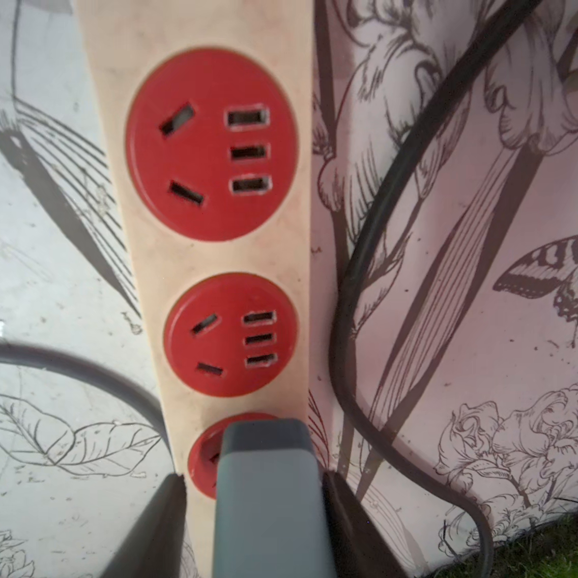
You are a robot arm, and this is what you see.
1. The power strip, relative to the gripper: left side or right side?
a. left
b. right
a
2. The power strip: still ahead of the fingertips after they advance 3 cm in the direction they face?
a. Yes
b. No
b
